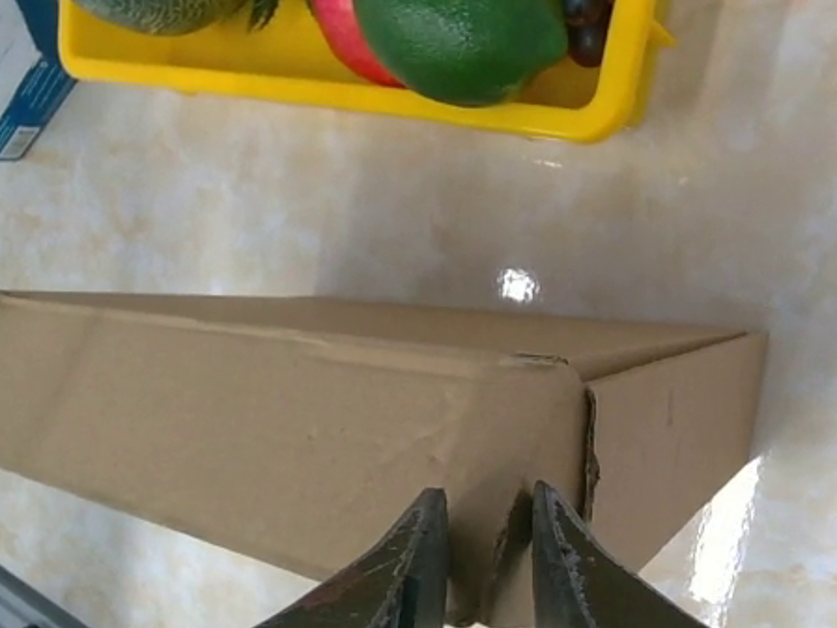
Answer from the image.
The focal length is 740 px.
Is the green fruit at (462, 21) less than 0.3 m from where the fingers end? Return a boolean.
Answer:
True
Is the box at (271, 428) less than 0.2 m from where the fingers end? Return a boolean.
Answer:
True
